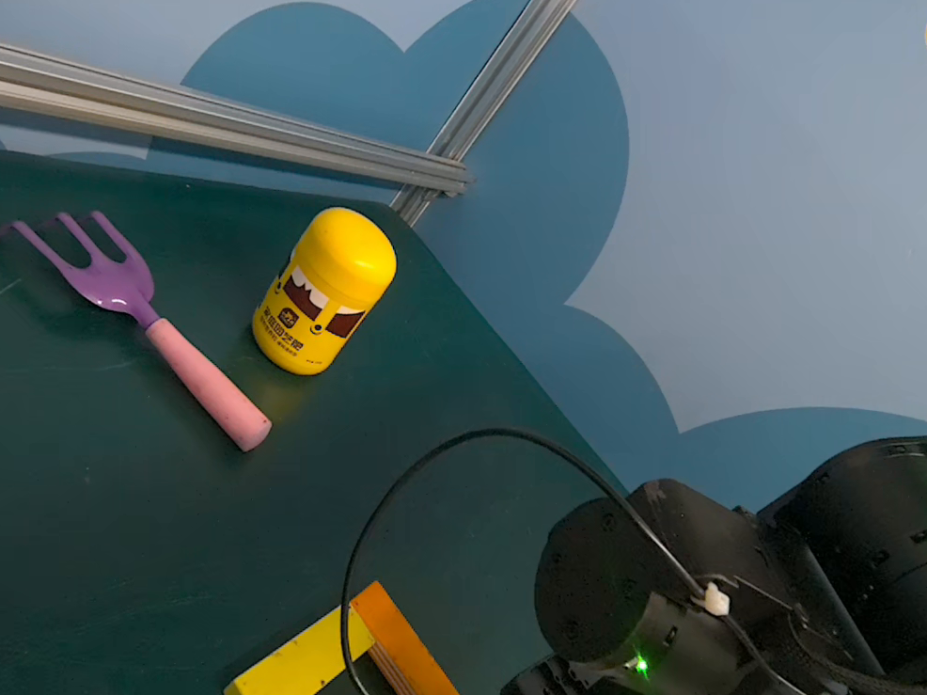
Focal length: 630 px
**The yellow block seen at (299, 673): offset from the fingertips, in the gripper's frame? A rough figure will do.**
0.07 m to the left / 0.20 m down / 0.15 m forward.

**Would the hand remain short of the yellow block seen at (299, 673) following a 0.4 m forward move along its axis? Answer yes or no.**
No.

